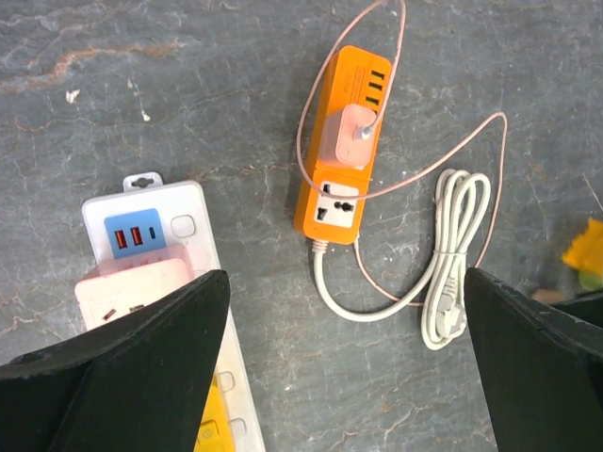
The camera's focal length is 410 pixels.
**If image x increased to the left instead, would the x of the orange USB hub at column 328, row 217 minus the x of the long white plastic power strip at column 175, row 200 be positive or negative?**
Negative

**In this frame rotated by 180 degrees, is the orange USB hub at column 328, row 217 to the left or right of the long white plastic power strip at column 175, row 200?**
Left

